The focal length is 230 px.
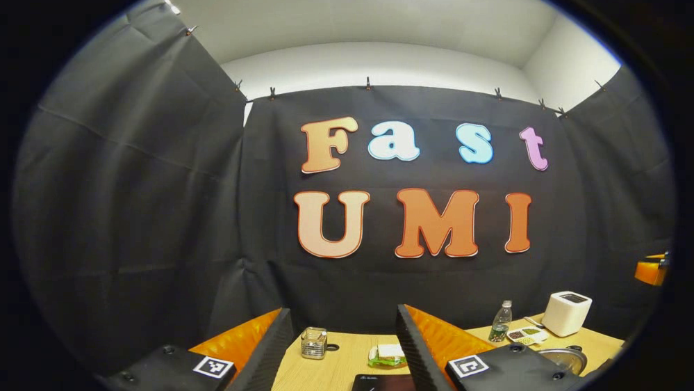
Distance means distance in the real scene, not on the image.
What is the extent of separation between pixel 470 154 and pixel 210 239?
1222 mm

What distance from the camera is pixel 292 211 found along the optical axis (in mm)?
997

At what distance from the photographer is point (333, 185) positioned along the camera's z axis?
3.261ft

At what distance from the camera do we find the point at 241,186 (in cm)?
100.5

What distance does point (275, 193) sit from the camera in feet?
3.398

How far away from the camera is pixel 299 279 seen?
0.916 m

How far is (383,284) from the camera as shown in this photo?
850 mm

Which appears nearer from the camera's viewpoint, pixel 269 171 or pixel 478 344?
pixel 478 344

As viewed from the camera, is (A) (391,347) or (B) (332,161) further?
(B) (332,161)

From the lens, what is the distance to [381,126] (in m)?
1.044

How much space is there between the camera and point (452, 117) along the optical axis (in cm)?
100.7

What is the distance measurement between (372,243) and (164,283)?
81.0 centimetres

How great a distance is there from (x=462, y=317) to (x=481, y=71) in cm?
195.5

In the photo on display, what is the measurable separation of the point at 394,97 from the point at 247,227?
1069 mm

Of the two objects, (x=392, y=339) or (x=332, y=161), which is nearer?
(x=392, y=339)

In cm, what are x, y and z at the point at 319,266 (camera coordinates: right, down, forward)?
(-11.7, 34.9, 91.2)

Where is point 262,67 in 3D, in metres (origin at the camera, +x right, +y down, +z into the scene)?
(-0.841, -1.516, 1.822)
